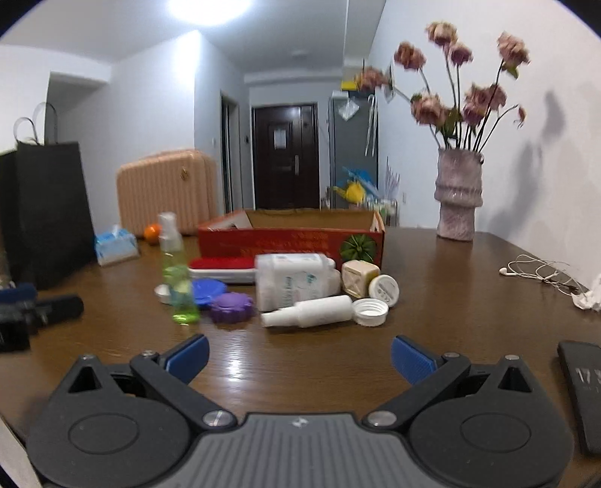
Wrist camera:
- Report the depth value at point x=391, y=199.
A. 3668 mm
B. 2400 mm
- B. 2400 mm
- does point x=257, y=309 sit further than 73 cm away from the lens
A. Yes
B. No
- B. No
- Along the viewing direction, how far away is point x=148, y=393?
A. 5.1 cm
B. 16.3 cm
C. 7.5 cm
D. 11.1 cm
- C. 7.5 cm
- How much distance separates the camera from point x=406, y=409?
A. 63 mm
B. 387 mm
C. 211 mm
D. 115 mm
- A. 63 mm
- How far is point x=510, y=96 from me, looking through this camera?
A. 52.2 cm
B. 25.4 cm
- A. 52.2 cm
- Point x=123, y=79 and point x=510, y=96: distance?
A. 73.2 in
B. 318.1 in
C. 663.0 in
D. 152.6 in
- D. 152.6 in
